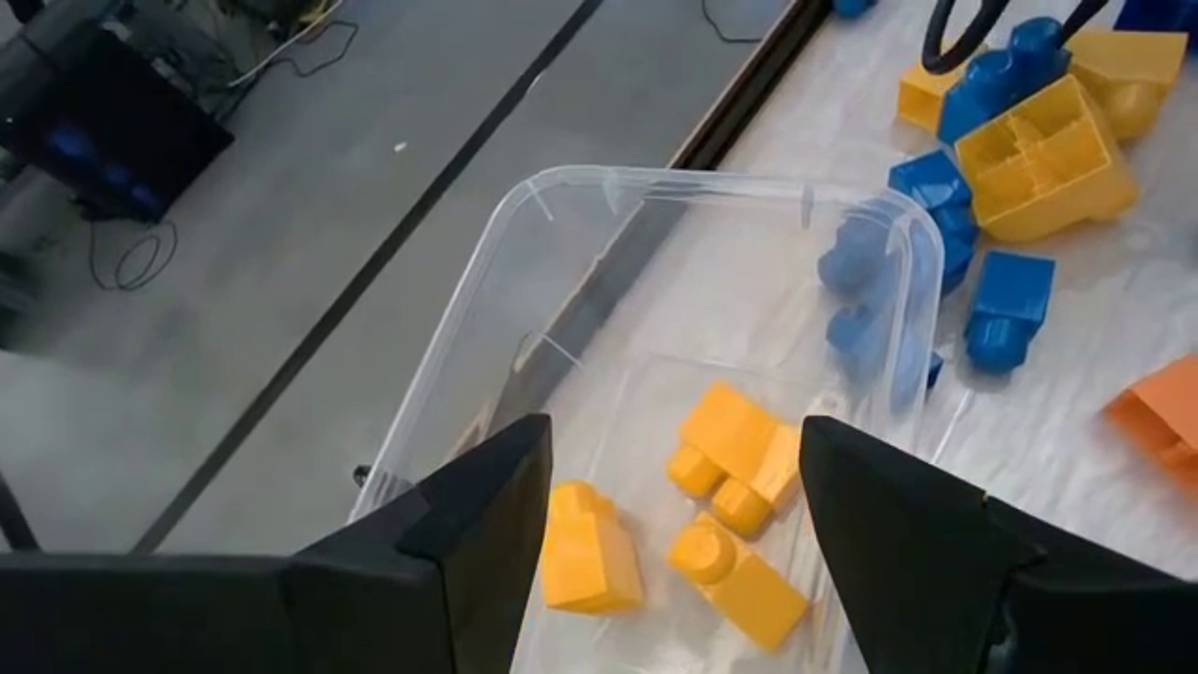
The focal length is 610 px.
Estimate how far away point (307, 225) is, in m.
1.987
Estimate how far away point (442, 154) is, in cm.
192.9
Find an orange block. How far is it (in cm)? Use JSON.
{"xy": [1154, 409], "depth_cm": 26.8}
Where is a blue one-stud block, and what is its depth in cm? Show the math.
Pixel: (1013, 296)
Opposite edges: (992, 371), (1023, 255)
Span in pixels = √((1023 - 992)² + (371 - 255)²) = 120 px
Real span ≈ 6.4 cm
Depth = focal length × real span / span in pixels = 610 × 6.4 / 120 = 32.5 cm
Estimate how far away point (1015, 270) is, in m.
0.314
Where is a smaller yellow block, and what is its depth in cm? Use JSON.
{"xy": [1125, 64], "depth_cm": 34.7}
